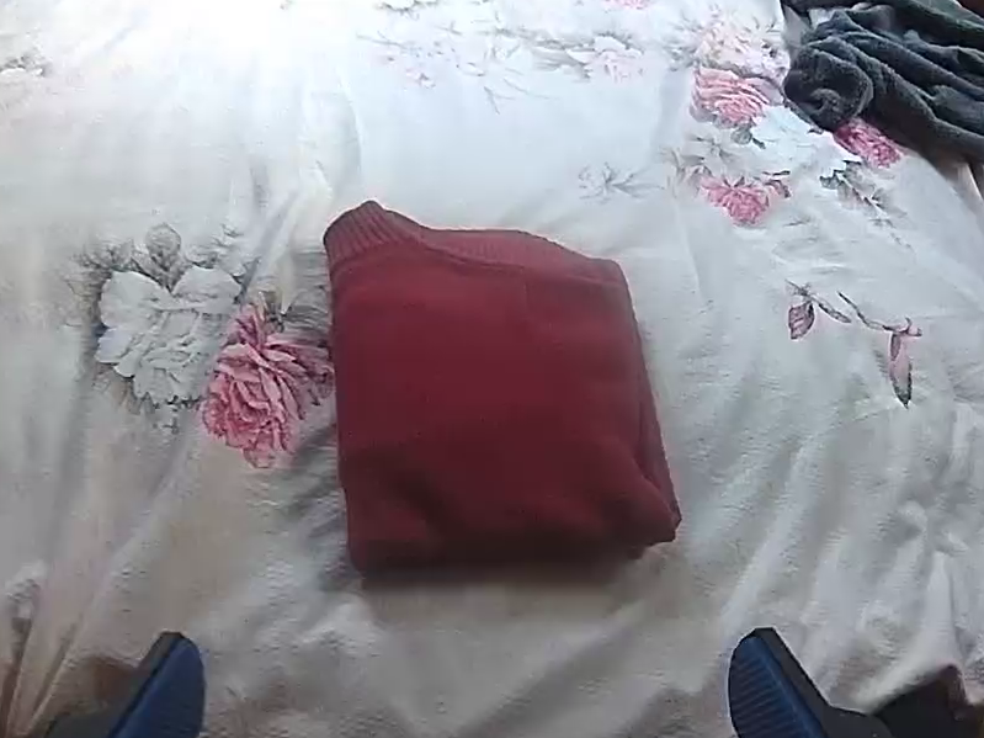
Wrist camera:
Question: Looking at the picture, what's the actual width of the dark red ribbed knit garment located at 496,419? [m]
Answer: 0.229

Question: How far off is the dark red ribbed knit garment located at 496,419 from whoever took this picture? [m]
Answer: 0.508

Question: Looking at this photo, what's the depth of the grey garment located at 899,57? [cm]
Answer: 91.0

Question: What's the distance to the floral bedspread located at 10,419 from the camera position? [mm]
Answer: 472

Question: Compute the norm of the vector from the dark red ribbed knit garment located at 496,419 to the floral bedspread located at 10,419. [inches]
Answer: 13.8

